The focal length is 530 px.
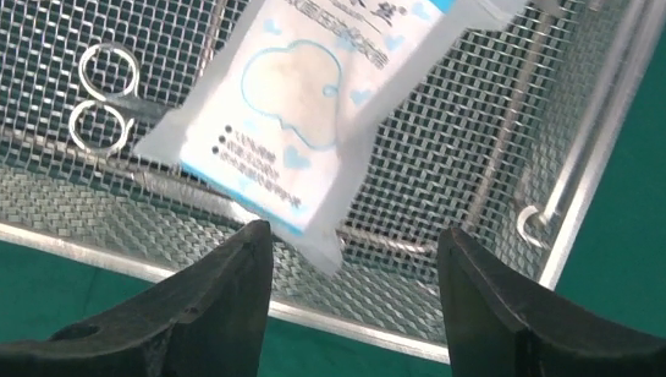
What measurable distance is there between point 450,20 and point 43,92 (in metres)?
0.193

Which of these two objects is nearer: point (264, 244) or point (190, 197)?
point (264, 244)

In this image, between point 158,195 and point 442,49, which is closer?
point 442,49

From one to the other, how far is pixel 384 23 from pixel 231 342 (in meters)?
0.142

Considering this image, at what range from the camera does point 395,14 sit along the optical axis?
203 millimetres

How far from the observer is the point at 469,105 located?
256 millimetres

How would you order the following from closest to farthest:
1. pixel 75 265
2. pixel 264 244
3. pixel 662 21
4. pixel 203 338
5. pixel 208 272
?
pixel 203 338, pixel 208 272, pixel 264 244, pixel 662 21, pixel 75 265

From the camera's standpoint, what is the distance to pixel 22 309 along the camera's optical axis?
28.4 cm

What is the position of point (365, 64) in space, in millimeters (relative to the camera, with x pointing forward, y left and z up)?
(207, -13, 49)

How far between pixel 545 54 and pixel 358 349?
0.598ft

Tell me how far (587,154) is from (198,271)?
6.23 inches

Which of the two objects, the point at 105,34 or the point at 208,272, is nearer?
the point at 208,272

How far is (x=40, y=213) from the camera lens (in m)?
0.228

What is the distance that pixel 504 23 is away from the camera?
0.214m

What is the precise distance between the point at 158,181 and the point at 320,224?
0.090 metres

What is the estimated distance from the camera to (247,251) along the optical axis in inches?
4.77

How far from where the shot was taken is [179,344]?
0.248 feet

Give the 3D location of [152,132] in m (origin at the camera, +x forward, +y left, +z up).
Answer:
(0.239, 0.080, 0.025)

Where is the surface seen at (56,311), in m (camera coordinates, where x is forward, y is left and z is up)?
(0.284, 0.143, -0.064)

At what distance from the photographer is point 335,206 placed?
0.226m

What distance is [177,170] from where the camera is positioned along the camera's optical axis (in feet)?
0.874

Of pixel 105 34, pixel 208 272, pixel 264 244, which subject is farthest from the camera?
pixel 105 34

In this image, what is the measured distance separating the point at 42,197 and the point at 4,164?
38mm
